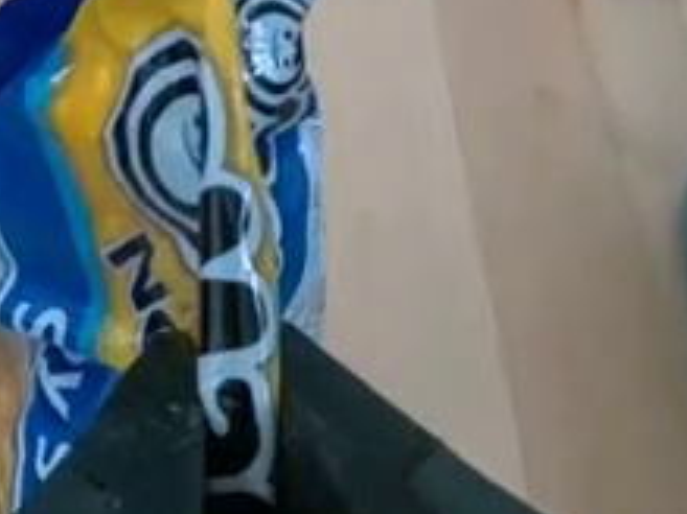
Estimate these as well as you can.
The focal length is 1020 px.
Please compare the spot at pixel (117, 42) and the spot at pixel (334, 434) and say which is nearer to the camera.
spot at pixel (334, 434)

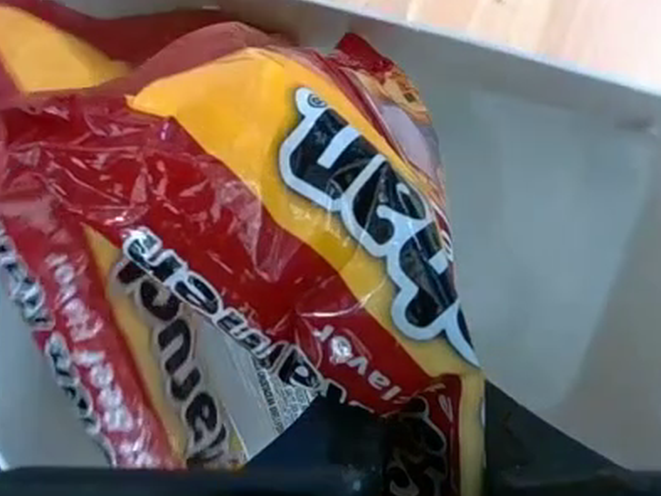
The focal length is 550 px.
Please compare the spot at pixel (497, 34) and the spot at pixel (606, 357) and say which is nearer to the camera.
spot at pixel (497, 34)

